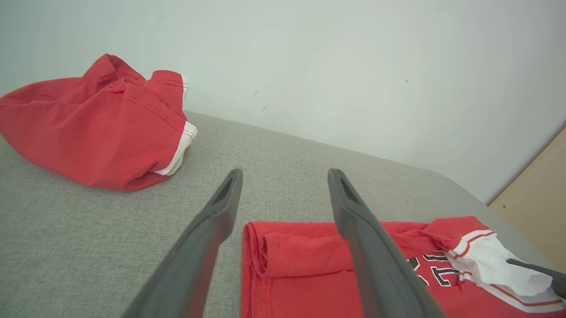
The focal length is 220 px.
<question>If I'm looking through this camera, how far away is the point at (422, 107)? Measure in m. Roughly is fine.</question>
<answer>Somewhere near 0.66 metres.</answer>
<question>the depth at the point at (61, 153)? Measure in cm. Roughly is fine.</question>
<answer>18 centimetres from the camera.</answer>
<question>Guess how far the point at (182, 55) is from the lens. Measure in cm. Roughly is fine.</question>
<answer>The depth is 46 centimetres.</answer>
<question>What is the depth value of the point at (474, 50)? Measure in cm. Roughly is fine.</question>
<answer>59 centimetres, roughly.</answer>
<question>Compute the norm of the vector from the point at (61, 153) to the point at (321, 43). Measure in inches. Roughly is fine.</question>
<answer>About 21 inches.</answer>
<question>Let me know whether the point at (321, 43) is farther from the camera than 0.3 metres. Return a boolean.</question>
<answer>true</answer>
